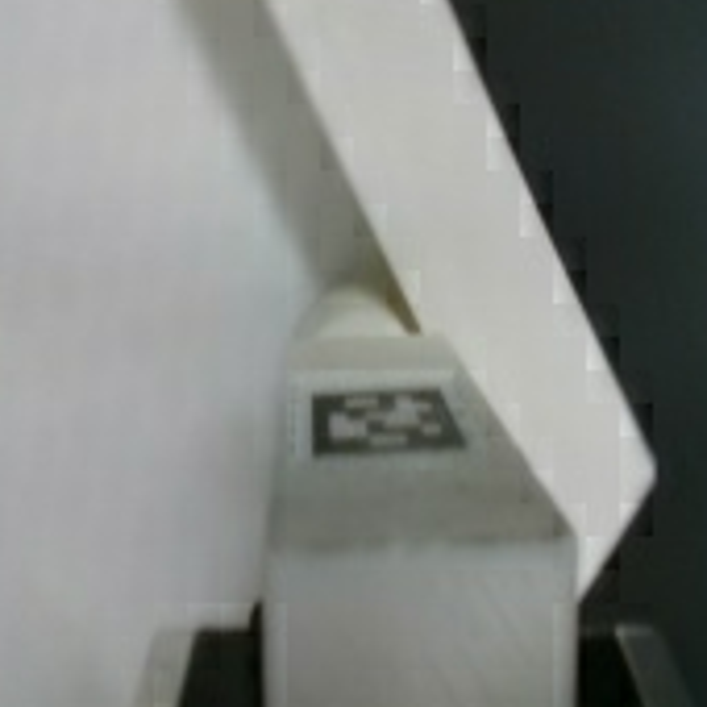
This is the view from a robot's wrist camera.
How far from the camera would you say point (617, 521) is?
(A) 143 millimeters
(B) 87 millimeters
(C) 53 millimeters
(D) 235 millimeters

(A) 143 millimeters

what's the gap in depth from point (384, 72) to point (484, 39)
(A) 28 millimeters
(B) 58 millimeters
(C) 120 millimeters
(D) 14 millimeters

(A) 28 millimeters

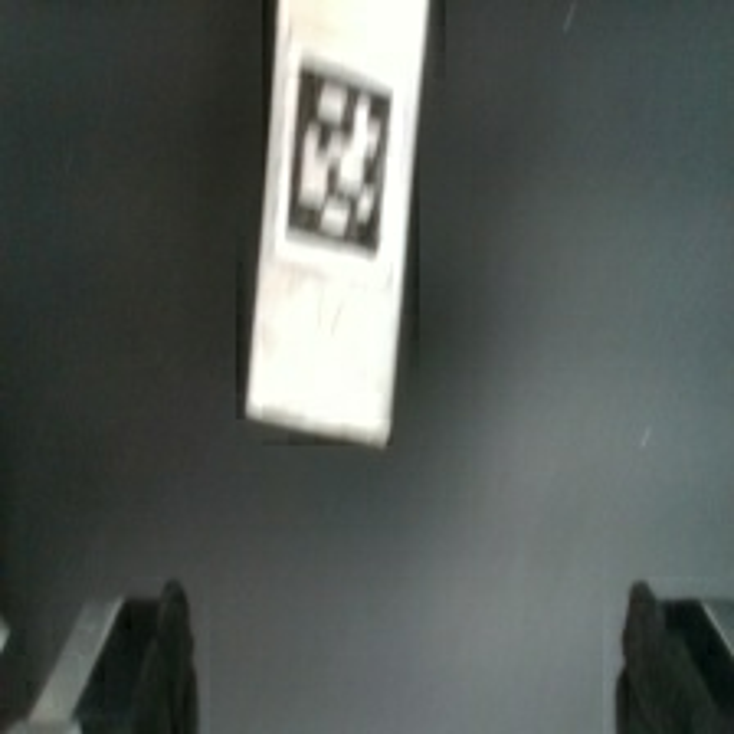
How far from the camera would you say point (542, 486) is?
(A) 212 millimeters
(B) 150 millimeters

(B) 150 millimeters

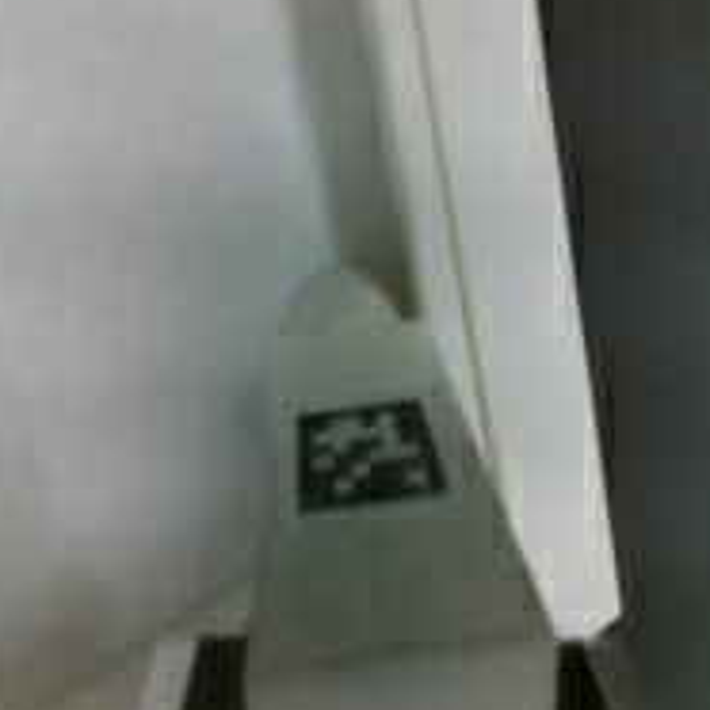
How far from the camera would you say point (375, 566) is?
(A) 37 millimeters
(B) 73 millimeters
(C) 146 millimeters
(D) 290 millimeters

(B) 73 millimeters

